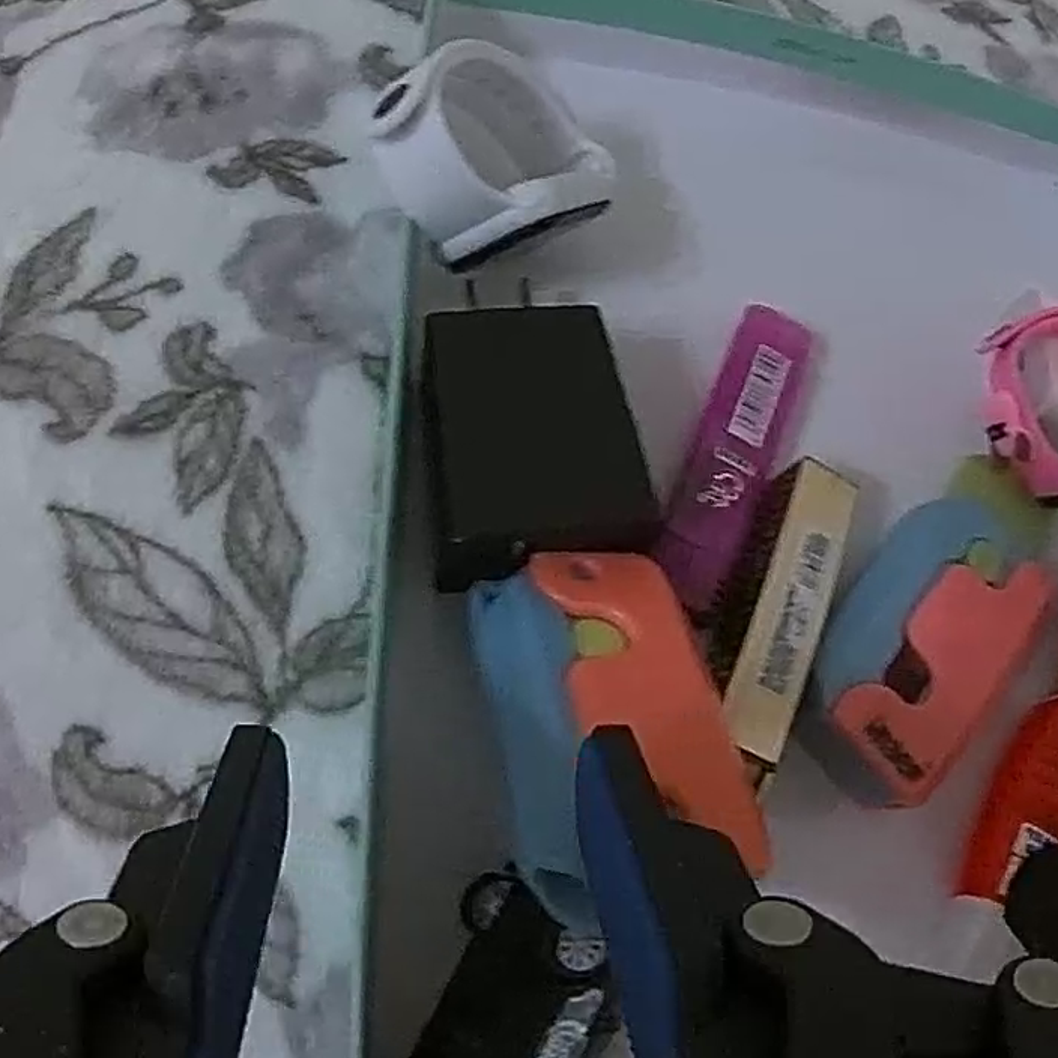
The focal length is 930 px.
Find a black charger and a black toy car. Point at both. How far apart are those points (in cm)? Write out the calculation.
Black charger: pixel (525, 445), depth ≈ 17.2 cm
Black toy car: pixel (505, 1048), depth ≈ 13.6 cm
Gap in the image plane ≈ 10.2 cm
Depth gap = 17.2 - 13.6 = 3.6 cm
Straight-line distance = √(gap in the image plane² + depth gap²) = √(10.2² + 3.6²) = 10.8 cm
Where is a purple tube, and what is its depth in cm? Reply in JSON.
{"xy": [737, 429], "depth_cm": 19.6}
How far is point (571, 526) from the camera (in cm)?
16.6
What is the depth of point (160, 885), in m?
0.080
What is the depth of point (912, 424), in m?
0.214
